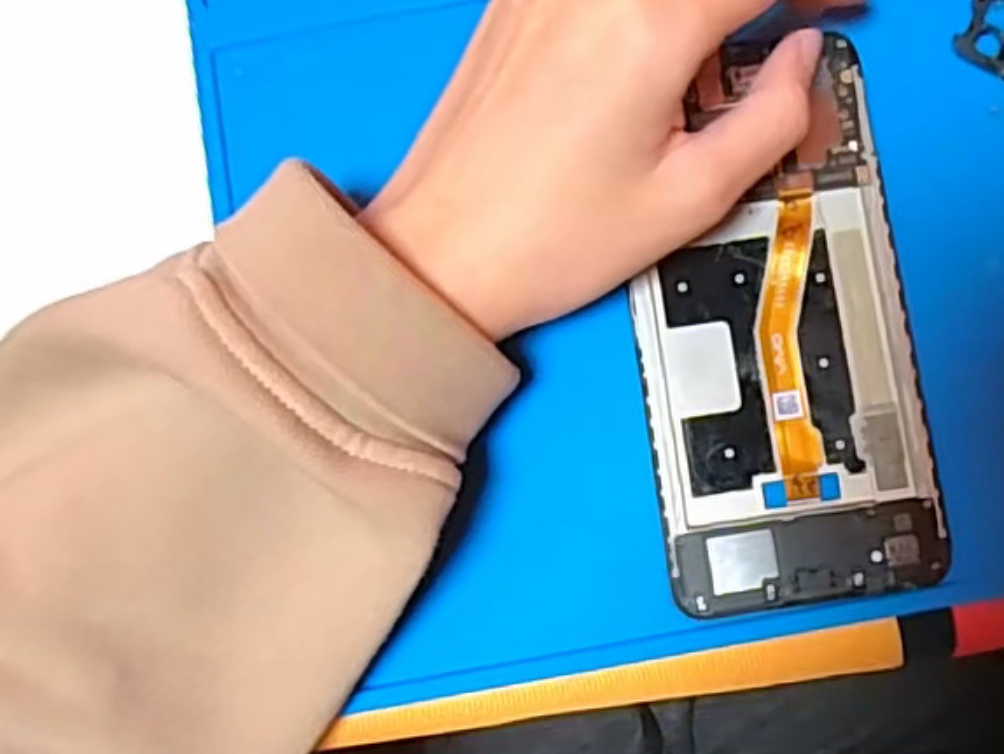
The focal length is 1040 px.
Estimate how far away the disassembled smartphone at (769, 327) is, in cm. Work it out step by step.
Opposite edges: (827, 37), (930, 585)
True size across the view ≈ 14.7 cm
Apparent size = sqrt((930 - 827)^2 + (585 - 37)^2) = 558 px
Distance = focal length * true size / apparent size = 1040 * 14.7 / 558 = 27.4 cm
